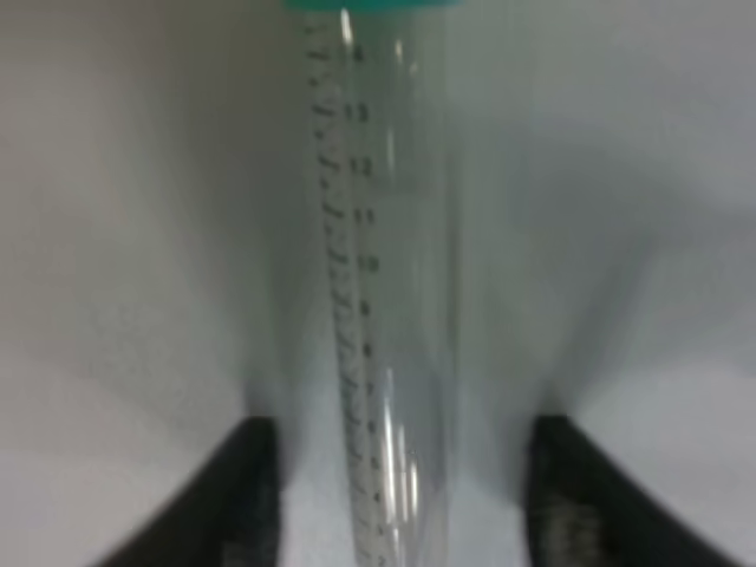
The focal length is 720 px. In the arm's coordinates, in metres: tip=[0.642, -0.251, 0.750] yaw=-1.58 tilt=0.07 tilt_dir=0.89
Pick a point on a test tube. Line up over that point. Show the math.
Test tube: pixel (378, 295)
Going straight down, the gripper lands at: (395, 456)
Gap right in the picture ≈ -0.003 m
Gap up in the picture ≈ 0.029 m
Picture right, in the arm's axes = (cos(yaw), sin(yaw)) = (cos(-1.58), sin(-1.58)) = (-0.009, -1.000)
Picture up, in the arm's axes = (-sin(yaw), cos(yaw)) = (1.000, -0.009)
Move = gap right * picture right + gap up * picture up = -0.003 * (-0.009, -1.000) + 0.029 * (1.000, -0.009) = (0.029, 0.003) m
Target = tip + move = (0.642, -0.251) + (0.029, 0.003) = (0.671, -0.248) m
Length of the move = sqrt(0.029^2 + 0.003^2) = 0.029 m
Lined up before moving (within 0.02 m)? 0.029 >= 0.02, so no
